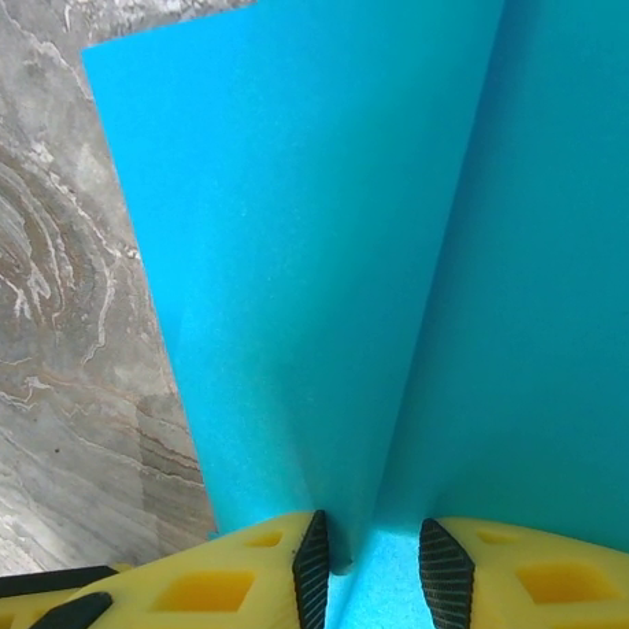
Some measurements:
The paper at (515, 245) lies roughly 0.056 m from the fingertips.
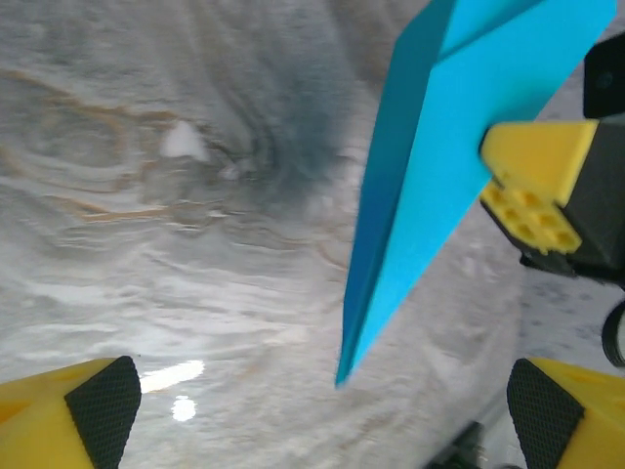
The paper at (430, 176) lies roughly 0.096 m from the fingertips.
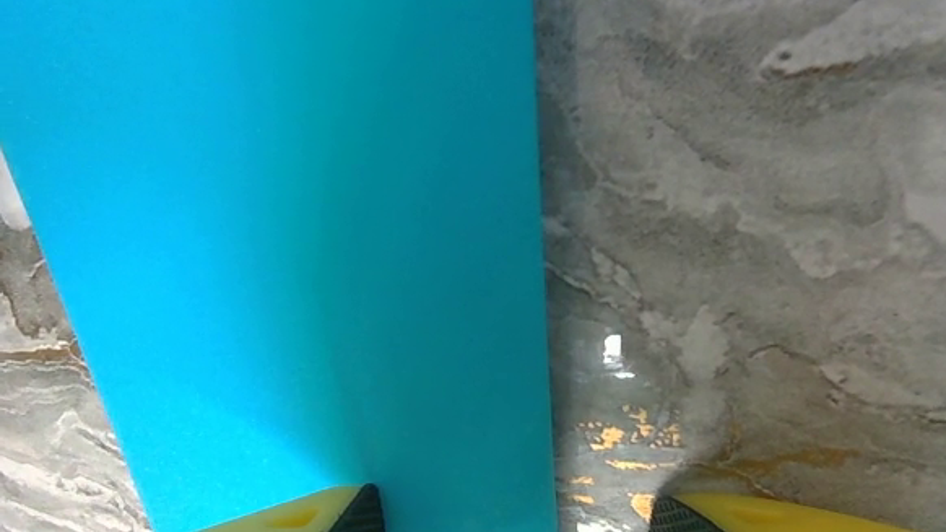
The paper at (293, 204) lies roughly 0.055 m from the fingertips.
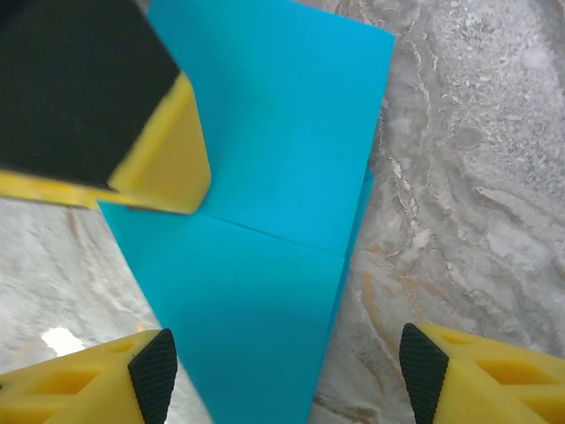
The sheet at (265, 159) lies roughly 0.067 m from the fingertips.
